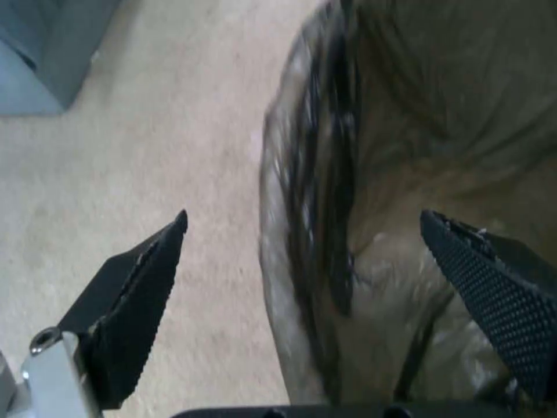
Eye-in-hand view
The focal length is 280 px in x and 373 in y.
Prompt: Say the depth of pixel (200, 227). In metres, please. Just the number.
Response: 0.439

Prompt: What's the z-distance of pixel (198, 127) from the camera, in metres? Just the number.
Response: 0.510

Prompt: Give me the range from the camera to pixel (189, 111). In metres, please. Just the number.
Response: 0.527

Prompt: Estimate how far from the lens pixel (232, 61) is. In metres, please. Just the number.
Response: 0.549

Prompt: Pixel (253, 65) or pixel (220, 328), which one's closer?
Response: pixel (220, 328)

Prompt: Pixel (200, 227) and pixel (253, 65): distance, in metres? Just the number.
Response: 0.254

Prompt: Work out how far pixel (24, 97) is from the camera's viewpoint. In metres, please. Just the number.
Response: 0.552

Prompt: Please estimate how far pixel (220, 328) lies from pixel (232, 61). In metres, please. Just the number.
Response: 0.373

